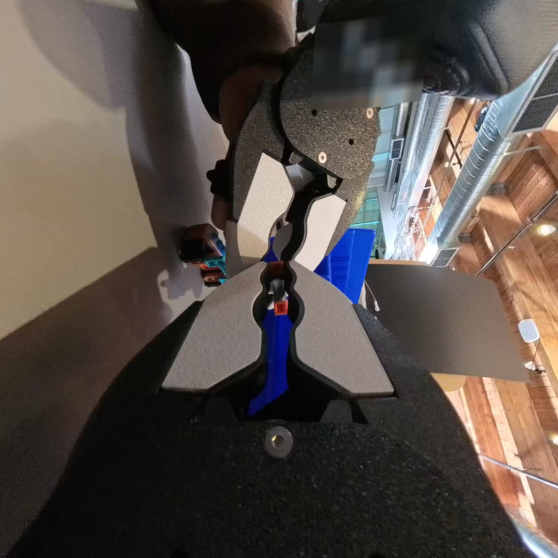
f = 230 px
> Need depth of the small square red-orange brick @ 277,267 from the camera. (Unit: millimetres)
The depth is 133 millimetres.
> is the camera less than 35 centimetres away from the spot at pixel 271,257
yep
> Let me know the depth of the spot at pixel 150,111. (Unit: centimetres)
Depth: 15.6 centimetres.
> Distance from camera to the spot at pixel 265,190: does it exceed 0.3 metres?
nope
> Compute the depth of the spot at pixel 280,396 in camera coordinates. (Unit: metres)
Somewhere near 0.185 metres.
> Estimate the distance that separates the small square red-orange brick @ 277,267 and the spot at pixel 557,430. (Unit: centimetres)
I get 493.9 centimetres.
